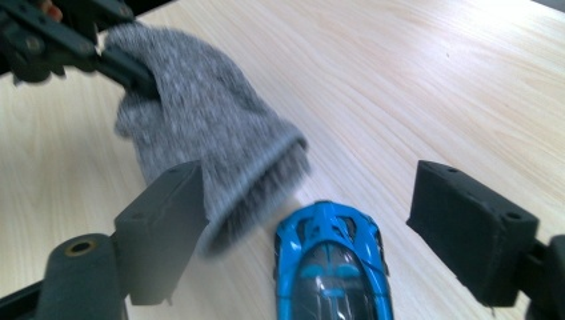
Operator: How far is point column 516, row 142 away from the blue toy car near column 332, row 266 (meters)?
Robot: 0.177
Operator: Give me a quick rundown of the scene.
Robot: A pale wood-grain table fills the view, with this gripper's two dark jaws open at the left and right edges. A blue toy car sits at the bottom between them. At the upper left, a dark mechanical arm or gripper is holding a grey piece of cloth.
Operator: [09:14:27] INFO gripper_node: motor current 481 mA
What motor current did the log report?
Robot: 481 mA
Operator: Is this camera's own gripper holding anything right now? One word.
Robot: Nothing
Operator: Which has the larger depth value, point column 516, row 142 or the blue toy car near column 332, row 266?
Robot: point column 516, row 142
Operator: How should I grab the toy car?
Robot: Gently, by both sides of the body
